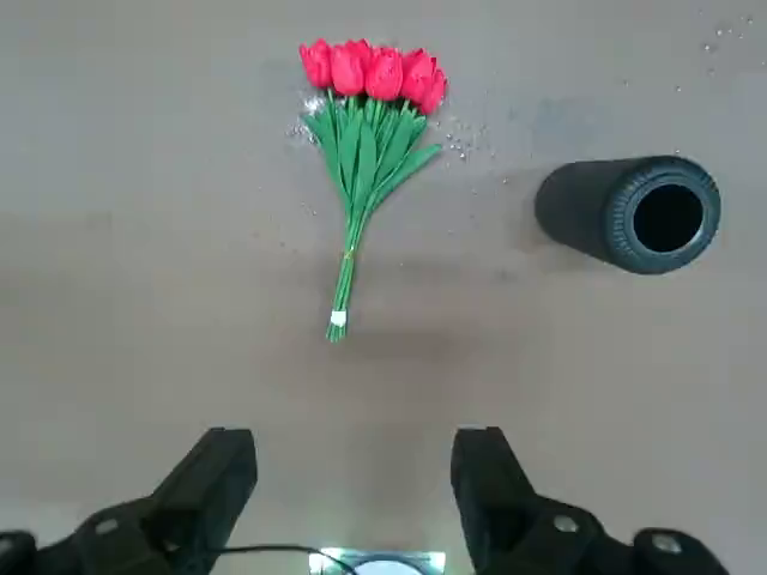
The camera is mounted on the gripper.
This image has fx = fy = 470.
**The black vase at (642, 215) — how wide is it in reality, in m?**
0.090

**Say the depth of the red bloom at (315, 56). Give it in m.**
0.482

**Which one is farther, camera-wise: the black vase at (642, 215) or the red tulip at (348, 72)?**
red tulip

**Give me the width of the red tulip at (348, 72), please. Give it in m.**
0.033

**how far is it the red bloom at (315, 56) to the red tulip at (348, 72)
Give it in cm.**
3.9

